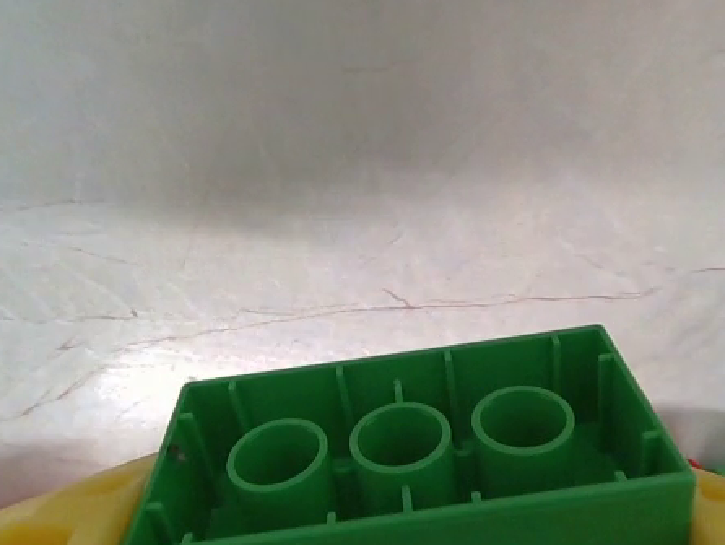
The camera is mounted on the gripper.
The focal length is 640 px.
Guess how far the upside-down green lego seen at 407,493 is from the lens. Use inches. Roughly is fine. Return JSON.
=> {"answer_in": 3}
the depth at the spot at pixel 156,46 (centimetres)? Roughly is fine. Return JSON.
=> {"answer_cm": 13}
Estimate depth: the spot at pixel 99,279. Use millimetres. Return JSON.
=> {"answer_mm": 140}
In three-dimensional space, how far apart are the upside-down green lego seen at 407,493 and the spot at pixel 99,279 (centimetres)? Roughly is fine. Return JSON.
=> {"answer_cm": 9}
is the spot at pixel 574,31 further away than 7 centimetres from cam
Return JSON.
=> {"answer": true}
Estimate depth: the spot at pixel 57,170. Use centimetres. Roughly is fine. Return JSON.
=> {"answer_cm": 13}
